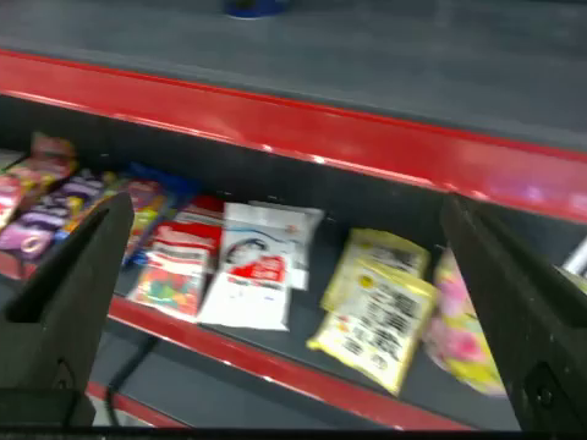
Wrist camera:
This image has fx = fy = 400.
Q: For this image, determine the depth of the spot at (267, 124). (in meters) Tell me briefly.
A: Looking through the camera, the spot at (267, 124) is about 0.300 m away.
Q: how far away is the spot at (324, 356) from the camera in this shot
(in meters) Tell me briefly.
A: The distance from the camera to the spot at (324, 356) is 0.599 m.
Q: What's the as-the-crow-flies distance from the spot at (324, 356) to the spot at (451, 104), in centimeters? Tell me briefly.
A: The spot at (324, 356) and the spot at (451, 104) sit about 42.2 cm from each other.
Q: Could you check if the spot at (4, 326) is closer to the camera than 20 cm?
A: Yes
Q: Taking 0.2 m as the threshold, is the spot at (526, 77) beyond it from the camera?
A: Yes
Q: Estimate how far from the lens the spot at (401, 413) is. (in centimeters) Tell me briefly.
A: In this image, the depth of the spot at (401, 413) is roughly 57.1 cm.
